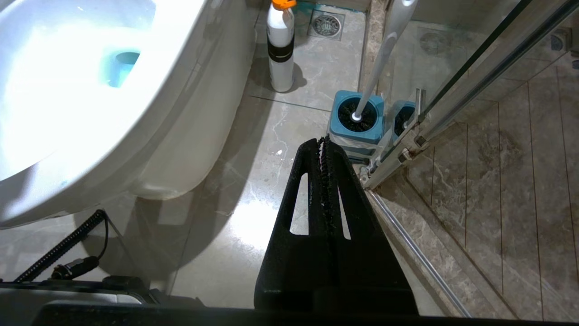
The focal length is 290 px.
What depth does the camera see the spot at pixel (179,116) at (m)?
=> The spot at pixel (179,116) sits about 0.442m away.
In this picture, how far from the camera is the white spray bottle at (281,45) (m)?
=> That's 0.618m.
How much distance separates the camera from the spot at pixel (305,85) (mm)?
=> 797mm or so.
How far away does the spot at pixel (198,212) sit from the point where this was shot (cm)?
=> About 68.8cm from the camera.
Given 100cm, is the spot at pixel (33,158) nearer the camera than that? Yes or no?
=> Yes
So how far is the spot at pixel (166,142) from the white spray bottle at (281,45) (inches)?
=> roughly 12.7in
